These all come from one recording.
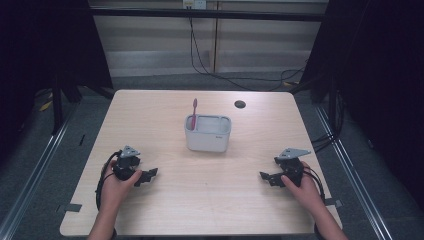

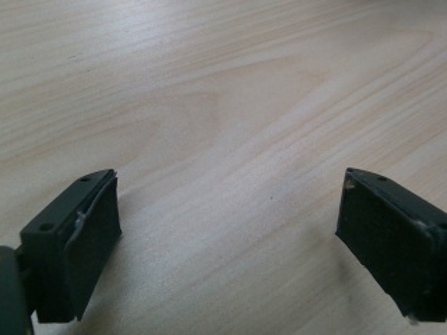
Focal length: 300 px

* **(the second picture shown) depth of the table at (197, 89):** 135 millimetres
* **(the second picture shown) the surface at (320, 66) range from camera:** 154 millimetres
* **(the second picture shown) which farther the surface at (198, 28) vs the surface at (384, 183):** The surface at (198, 28)
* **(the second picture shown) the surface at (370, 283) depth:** 110 millimetres
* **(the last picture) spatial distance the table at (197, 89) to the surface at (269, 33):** 54 millimetres
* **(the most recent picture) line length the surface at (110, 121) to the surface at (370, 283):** 115 millimetres
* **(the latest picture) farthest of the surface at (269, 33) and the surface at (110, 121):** The surface at (269, 33)
